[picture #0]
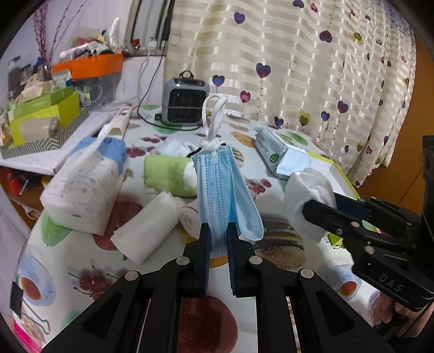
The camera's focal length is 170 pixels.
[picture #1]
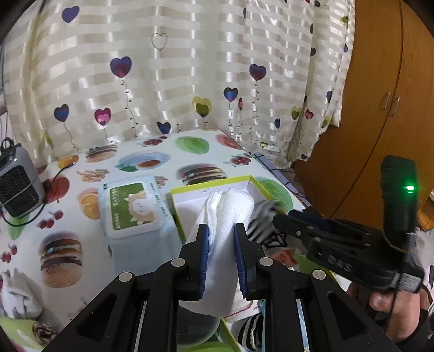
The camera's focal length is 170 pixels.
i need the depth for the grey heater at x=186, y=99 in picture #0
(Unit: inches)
15 inches
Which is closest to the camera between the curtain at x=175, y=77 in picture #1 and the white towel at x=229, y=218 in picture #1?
The white towel
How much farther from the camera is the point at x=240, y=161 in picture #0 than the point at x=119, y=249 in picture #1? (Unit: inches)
9 inches
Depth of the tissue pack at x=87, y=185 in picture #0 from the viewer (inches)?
6 inches
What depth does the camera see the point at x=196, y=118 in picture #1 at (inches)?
22 inches
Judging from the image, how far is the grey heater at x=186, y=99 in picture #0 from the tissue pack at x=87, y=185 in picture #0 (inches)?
13 inches
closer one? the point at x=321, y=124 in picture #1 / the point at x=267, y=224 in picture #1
The point at x=267, y=224 in picture #1
